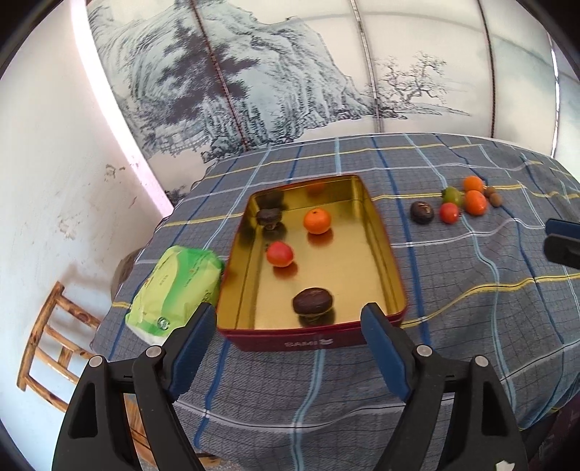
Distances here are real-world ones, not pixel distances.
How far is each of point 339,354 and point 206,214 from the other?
38.0 centimetres

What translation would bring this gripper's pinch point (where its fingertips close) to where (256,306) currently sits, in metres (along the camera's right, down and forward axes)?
(-0.037, 0.036, 0.126)

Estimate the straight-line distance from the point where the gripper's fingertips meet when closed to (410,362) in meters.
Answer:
0.08

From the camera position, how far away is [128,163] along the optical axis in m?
0.80

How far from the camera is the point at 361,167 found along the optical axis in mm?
431

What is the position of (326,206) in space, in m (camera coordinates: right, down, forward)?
(0.063, -0.066, 0.359)

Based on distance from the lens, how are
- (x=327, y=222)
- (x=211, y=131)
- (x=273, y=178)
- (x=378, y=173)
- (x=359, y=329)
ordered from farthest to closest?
1. (x=211, y=131)
2. (x=273, y=178)
3. (x=378, y=173)
4. (x=327, y=222)
5. (x=359, y=329)

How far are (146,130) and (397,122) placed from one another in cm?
99.2

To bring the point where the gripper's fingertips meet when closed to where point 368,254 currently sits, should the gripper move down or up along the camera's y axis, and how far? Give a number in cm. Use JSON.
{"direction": "up", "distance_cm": 2.4}

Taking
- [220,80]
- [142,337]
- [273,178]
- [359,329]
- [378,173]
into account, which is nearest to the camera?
[359,329]

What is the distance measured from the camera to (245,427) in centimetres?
14.9

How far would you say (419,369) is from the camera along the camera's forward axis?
0.06 m

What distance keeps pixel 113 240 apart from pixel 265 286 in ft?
2.85

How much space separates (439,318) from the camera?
0.528 ft

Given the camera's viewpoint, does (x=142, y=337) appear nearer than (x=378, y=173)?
Yes

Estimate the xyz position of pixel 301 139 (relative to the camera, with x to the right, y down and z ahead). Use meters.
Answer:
(0.046, -0.389, 0.745)

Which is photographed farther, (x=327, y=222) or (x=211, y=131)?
(x=211, y=131)

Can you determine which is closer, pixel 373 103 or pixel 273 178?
pixel 273 178

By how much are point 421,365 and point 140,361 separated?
0.339 ft

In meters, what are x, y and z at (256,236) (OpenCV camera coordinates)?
(-0.050, -0.016, 0.346)

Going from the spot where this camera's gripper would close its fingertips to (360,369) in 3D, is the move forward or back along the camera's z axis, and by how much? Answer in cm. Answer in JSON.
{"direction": "forward", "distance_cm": 4.5}

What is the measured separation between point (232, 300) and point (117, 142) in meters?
1.03

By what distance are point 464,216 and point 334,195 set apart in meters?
0.22

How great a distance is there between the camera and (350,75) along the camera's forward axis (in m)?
0.55

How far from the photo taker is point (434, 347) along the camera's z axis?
141 millimetres

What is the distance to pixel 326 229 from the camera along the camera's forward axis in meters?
0.31

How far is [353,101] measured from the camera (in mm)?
620
